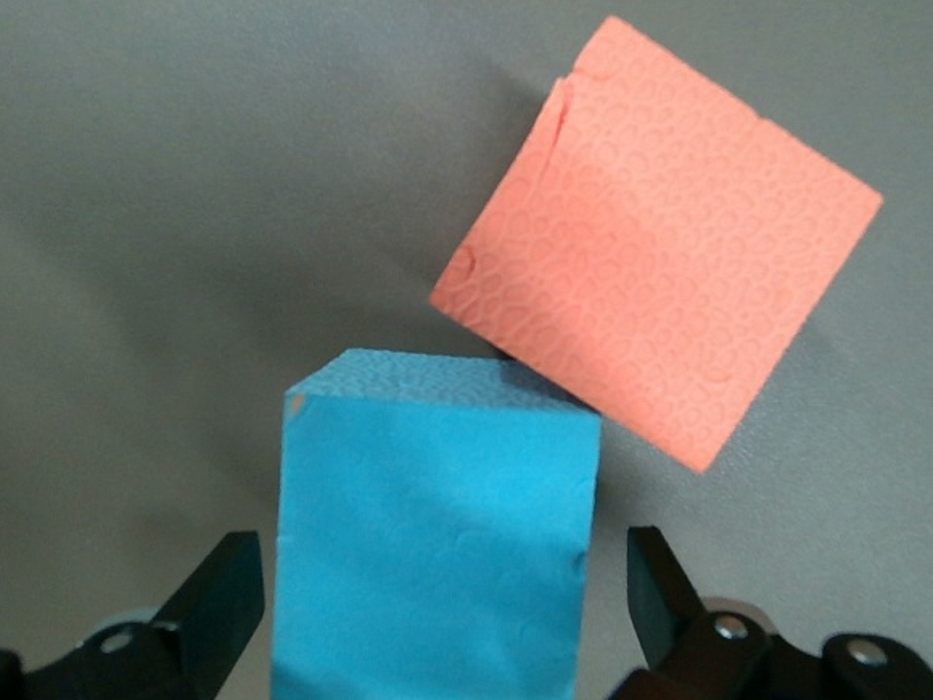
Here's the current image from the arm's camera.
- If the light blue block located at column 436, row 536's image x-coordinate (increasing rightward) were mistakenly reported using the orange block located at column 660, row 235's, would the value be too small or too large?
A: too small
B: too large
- B: too large
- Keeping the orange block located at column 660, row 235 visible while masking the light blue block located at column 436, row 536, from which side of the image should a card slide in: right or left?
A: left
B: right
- A: left
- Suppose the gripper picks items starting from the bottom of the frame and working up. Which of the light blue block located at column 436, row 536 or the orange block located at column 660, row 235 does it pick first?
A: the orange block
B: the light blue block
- B: the light blue block
